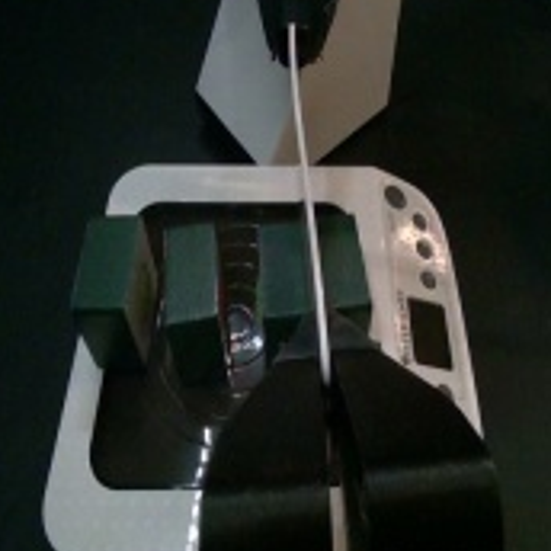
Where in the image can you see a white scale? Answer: (x=418, y=331)
